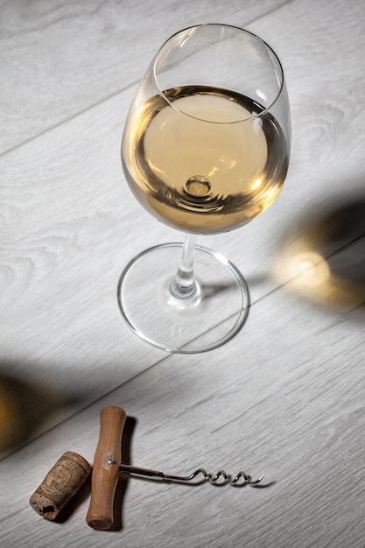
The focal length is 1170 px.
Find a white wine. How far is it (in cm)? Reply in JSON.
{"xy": [204, 158], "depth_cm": 65.3}
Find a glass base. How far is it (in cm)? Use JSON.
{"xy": [187, 312], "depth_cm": 75.0}
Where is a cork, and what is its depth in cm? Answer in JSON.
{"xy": [59, 485], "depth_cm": 65.6}
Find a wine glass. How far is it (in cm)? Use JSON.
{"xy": [201, 179], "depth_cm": 65.2}
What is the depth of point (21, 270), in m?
0.741
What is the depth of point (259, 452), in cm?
69.4
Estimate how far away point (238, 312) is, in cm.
74.6
